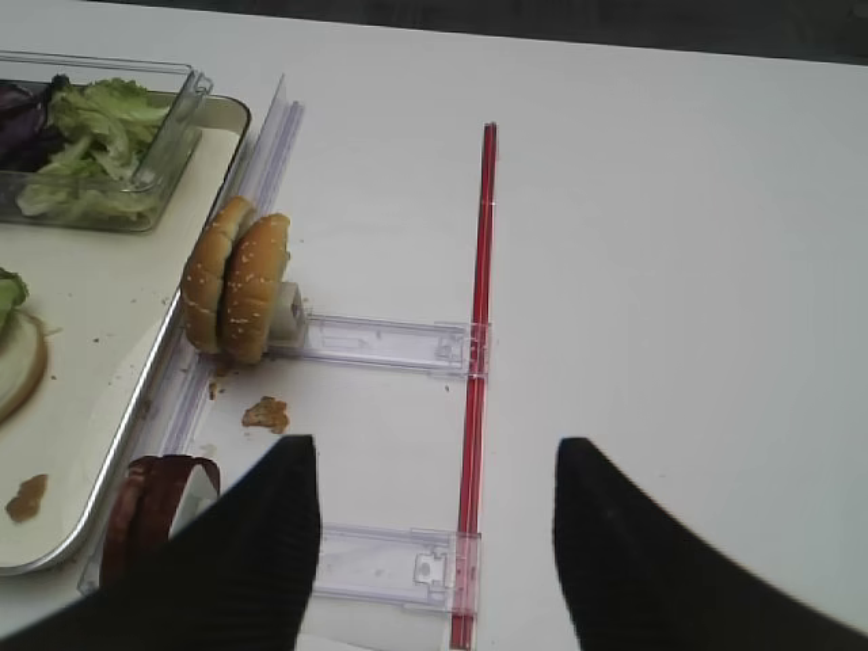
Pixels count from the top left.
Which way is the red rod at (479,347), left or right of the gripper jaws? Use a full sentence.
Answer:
Compared with the jaws, the red rod at (479,347) is off to the right.
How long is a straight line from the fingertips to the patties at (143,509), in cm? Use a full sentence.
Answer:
The separation between the fingertips and the patties at (143,509) measures 22.0 centimetres.
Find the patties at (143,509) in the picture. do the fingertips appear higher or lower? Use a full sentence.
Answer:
In the picture, the fingertips appear higher than the patties at (143,509).
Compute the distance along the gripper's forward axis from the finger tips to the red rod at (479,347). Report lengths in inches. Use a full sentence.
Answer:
Along the tool axis, the red rod at (479,347) sits beyond the tool tip by 10.7 inches.
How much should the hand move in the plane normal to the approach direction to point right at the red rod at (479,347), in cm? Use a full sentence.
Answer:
To center the red rod at (479,347) on the tool axis, the gripper moves 2.8 centimetres right and 11.1 centimetres down.
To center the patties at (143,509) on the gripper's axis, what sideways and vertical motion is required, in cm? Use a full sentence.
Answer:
The in-plane displacement from the gripper axis to the patties at (143,509) amounts to 12.7 centimetres left and 12.1 centimetres down.
